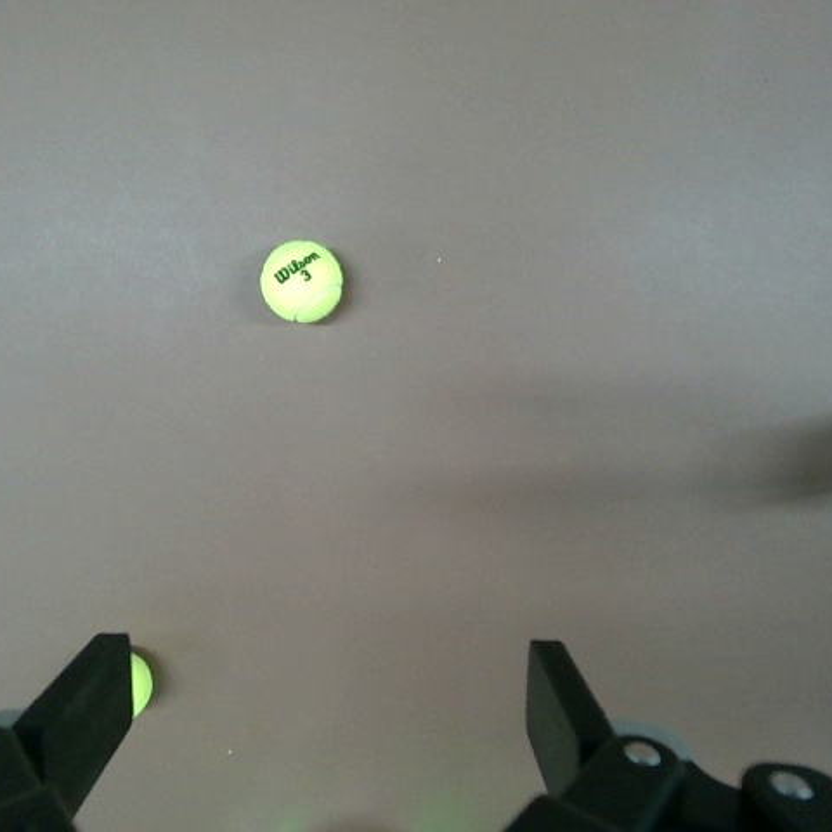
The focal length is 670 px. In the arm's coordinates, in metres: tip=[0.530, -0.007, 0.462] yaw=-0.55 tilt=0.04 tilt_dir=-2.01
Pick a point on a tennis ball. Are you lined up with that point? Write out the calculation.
Tennis ball: at (300, 278)
Spot straight below the gripper: (360, 426)
Offset right in the picture ≈ -0.045 m
Offset up in the picture ≈ 0.131 m
Picture right, in the arm's axes = (cos(yaw), sin(yaw)) = (cos(-0.55), sin(-0.55)) = (0.853, -0.523)
Picture up, in the arm's axes = (-sin(yaw), cos(yaw)) = (0.523, 0.853)
Move = offset right · picture right + offset up · picture up = -0.045 · (0.853, -0.523) + 0.131 · (0.523, 0.853) = (0.030, 0.135) m
New position = tip + move = (0.530, -0.007) + (0.030, 0.135) = (0.560, 0.128) m
Distance to move = √(0.030² + 0.135²) = 0.138 m
Lined up (within 0.02 m)? 0.138 ≥ 0.02, so no
